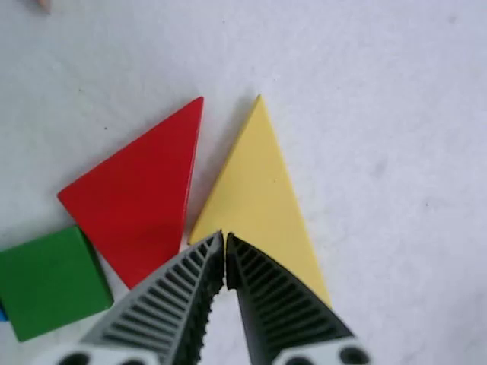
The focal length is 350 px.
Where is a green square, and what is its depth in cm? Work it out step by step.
Position in the image: (49, 280)
Edge pixels: (34, 240), (66, 324)
Apparent size = √((66 - 34)² + (324 - 240)²) = 90 px
Physical size ≈ 3.2 cm
Depth = focal length × physical size / apparent size = 350 × 3.2 / 90 = 12.4 cm
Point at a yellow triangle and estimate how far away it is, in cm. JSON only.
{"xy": [259, 189], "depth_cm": 13.3}
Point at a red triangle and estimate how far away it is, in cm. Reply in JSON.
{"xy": [141, 206], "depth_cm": 12.8}
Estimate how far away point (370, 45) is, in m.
0.143
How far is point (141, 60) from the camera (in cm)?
13.3
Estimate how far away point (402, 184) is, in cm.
14.8
